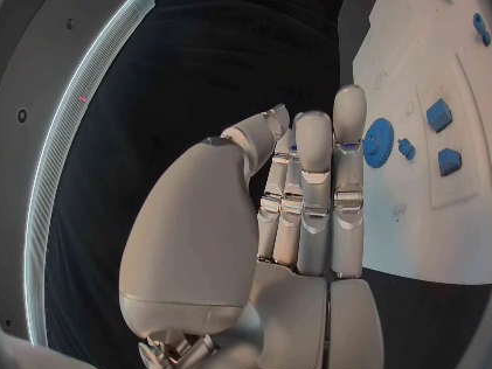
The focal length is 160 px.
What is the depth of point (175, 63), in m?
0.824
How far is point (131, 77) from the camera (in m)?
0.858
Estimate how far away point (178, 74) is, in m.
0.803
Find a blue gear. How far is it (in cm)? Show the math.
Location: (379, 139)
Edge pixels: (378, 119), (378, 167)
Size in pixels = 167 - 119 = 48 px
Actual size ≈ 5.2 cm
Depth = focal length · actual size / size in pixels = 160 · 5.2 / 48 = 17.3 cm
